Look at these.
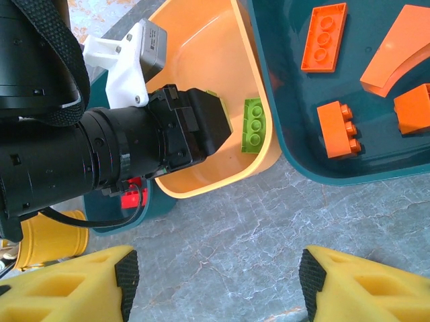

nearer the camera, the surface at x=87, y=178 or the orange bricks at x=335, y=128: The surface at x=87, y=178.
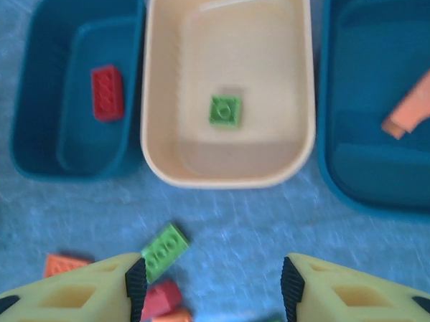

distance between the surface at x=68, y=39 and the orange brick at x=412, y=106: 426 mm.
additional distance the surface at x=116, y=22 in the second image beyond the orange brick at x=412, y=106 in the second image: 141 mm.
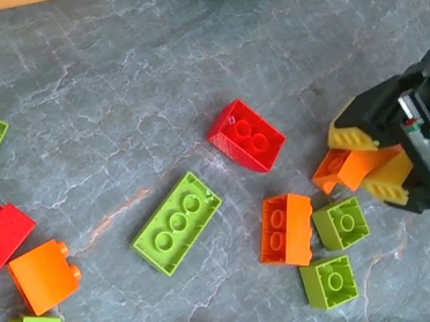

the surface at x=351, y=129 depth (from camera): 321 mm.
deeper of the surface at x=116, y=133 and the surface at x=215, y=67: The surface at x=215, y=67.
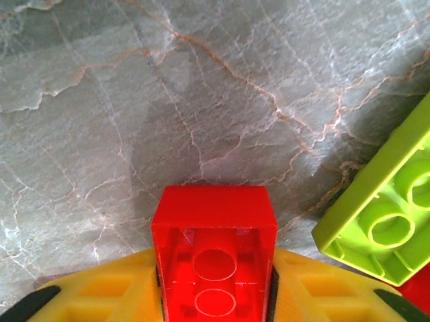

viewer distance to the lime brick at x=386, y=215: 76 mm.
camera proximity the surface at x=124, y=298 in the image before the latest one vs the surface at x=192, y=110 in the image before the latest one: The surface at x=124, y=298 in the image before the latest one.
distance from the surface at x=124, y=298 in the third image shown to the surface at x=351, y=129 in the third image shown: 189 mm.
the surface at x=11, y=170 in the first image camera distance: 131 mm.
